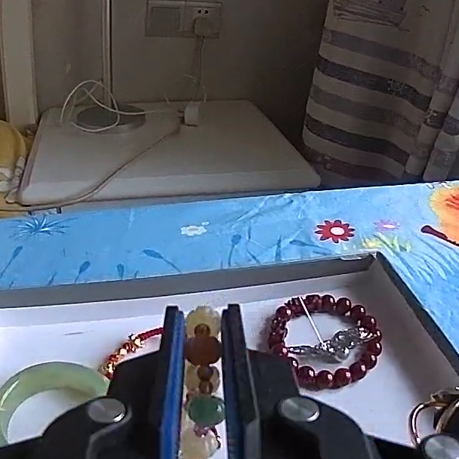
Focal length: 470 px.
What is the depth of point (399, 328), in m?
0.30
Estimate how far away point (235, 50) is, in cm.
109.0
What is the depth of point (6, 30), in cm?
89.4
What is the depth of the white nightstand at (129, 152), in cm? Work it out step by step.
True span ≈ 51.4 cm
Edge pixels: (30, 158), (290, 144)
Span in the image = √((290 − 30)² + (158 − 144)²) = 260 px
Distance from the camera = focal length × true span / span in the image = 470 × 51.4 / 260 = 92.9 cm
